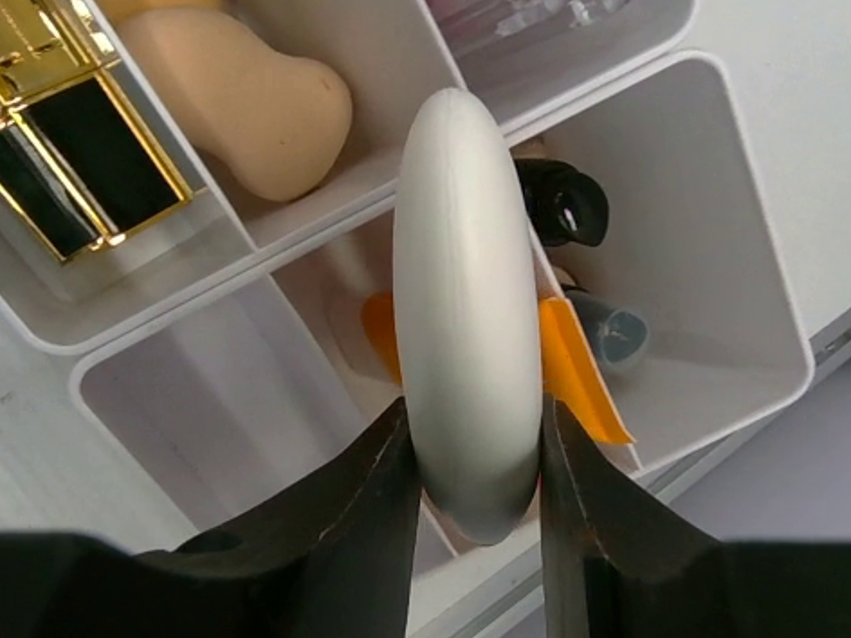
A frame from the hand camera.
Query: If this photo were cut into a left photo and a right photo, which one, left or right, would the orange tube at (x=577, y=377) mostly fit into?
Result: right
Query: In a Ken Burns effect going from the beige sponge at (x=204, y=65) to the orange tube at (x=577, y=377), does the view drift left or right?
Result: right
Query: In the camera image, which side of the beige sponge at (x=204, y=65), right or left, is the one farther from the gripper?
Result: left
Query: In top-left-origin pixel coordinates, is the y of the white oval compact at (x=462, y=291) minus the y of the beige sponge at (x=204, y=65) negative or positive?
Result: positive
